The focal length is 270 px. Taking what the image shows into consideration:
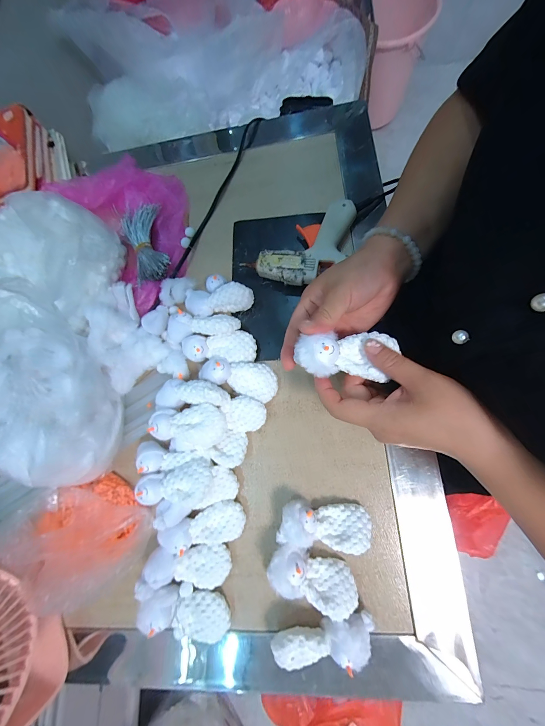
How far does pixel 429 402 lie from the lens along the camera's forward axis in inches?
7.54

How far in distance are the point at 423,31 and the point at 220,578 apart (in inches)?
59.86

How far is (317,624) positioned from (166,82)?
0.846 m

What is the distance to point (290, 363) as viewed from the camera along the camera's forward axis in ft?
0.808

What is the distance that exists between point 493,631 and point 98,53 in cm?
169.2

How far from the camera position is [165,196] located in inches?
14.74

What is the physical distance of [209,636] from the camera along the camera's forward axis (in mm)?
257

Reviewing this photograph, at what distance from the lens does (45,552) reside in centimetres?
24.5

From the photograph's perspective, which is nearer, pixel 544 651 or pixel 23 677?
pixel 23 677

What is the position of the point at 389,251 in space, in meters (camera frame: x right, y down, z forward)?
(0.102, -0.097, 0.235)

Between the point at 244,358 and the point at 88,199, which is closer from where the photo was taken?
the point at 244,358

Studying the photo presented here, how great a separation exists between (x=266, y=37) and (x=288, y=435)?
0.814 m

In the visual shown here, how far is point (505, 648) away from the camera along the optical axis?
2.494 ft

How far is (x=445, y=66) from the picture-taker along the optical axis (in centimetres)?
108.2

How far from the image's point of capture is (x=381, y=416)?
0.651ft

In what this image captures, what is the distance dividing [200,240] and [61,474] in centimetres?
31.3

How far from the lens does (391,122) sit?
1121 mm

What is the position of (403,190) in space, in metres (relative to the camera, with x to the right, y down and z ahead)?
(0.130, -0.172, 0.267)

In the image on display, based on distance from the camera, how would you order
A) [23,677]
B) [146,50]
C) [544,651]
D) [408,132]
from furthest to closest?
[408,132]
[544,651]
[146,50]
[23,677]

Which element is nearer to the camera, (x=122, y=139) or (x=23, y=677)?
(x=23, y=677)

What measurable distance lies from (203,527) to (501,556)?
41.29 inches

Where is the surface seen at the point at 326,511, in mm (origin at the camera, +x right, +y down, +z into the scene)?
(54, 148, 268)

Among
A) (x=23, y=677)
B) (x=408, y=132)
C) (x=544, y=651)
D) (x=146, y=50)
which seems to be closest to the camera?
(x=23, y=677)
